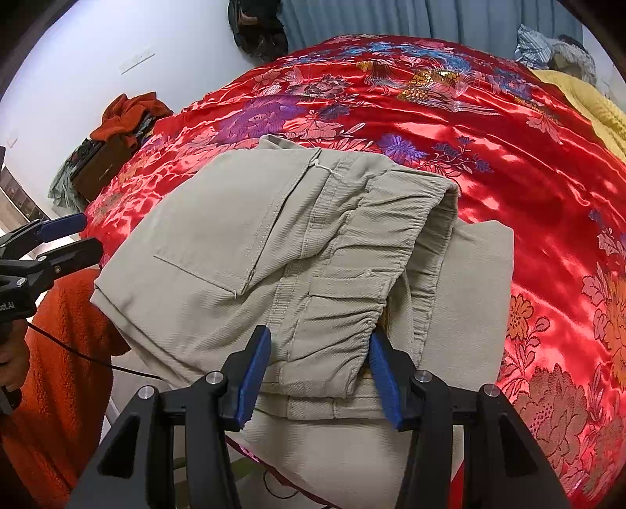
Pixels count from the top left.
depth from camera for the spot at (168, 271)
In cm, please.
Approximately 14.6 centimetres
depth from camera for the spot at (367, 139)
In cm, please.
Approximately 25.3 centimetres
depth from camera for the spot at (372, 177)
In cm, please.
Approximately 13.4 centimetres
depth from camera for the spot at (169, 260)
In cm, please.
Approximately 15.1 centimetres
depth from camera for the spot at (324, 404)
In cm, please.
Approximately 10.4 centimetres
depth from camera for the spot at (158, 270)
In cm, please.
Approximately 14.9 centimetres
